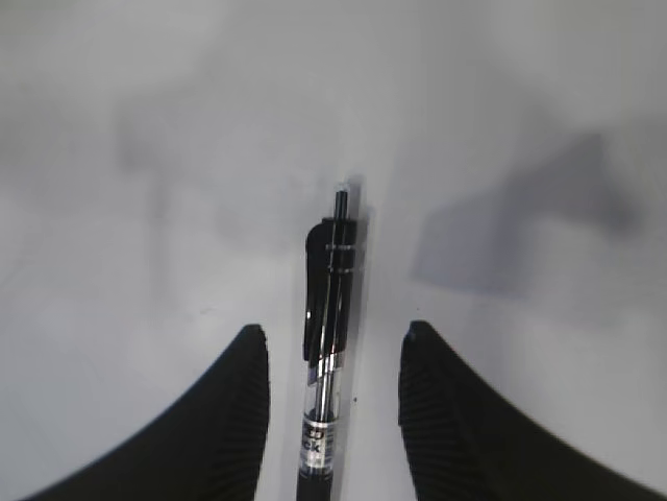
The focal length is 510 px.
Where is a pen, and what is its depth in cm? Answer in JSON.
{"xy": [329, 242], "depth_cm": 16.1}
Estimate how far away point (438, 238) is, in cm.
16.3
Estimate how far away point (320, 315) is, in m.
0.164
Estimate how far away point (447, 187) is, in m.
0.161
